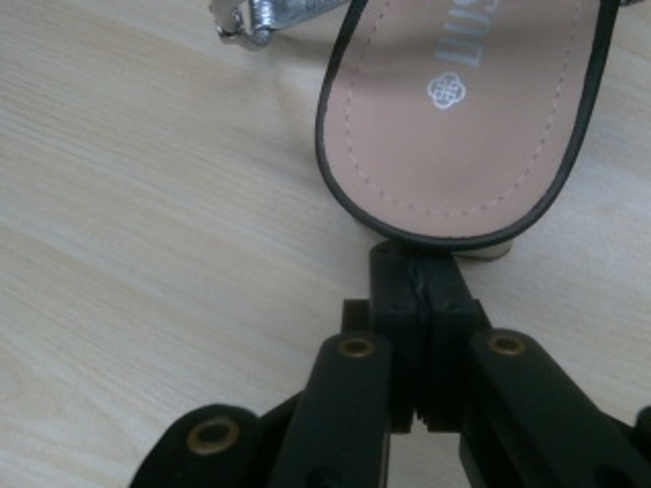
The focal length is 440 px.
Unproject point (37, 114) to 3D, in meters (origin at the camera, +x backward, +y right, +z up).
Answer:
(-0.163, -0.100, 0.045)

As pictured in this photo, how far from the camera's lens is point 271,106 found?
14.5 centimetres

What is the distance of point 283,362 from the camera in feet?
0.447

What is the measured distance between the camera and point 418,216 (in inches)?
3.41

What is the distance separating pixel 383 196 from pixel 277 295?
0.062m

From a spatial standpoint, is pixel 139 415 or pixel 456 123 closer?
pixel 456 123

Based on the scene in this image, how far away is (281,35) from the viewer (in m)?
0.146

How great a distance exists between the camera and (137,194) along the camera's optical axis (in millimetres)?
152

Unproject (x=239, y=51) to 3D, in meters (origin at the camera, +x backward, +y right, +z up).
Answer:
(-0.149, -0.028, 0.064)

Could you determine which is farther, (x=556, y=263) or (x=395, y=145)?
(x=556, y=263)

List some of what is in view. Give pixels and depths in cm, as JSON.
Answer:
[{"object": "sandal", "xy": [464, 112], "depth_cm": 9.1}]

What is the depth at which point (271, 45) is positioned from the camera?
14.7cm

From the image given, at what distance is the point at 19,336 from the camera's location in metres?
0.156

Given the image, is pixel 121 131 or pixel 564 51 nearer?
pixel 564 51

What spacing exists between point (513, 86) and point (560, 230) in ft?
0.147

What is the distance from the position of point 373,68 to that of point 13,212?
138 millimetres

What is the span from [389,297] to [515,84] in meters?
0.065

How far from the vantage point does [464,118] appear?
3.49 inches
